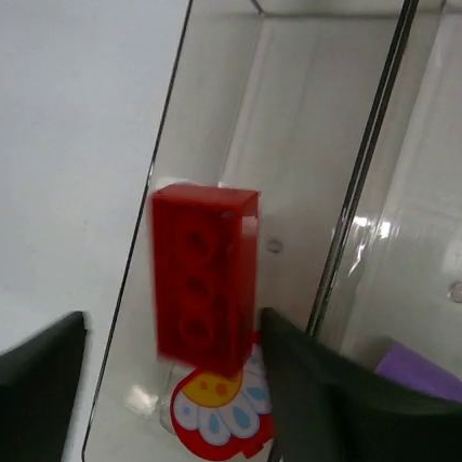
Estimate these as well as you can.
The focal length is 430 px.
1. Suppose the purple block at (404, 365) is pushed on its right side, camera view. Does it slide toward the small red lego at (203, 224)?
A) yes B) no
A
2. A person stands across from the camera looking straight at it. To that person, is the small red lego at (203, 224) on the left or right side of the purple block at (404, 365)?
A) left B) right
B
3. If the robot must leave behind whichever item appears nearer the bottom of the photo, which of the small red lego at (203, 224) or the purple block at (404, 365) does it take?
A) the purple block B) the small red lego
B
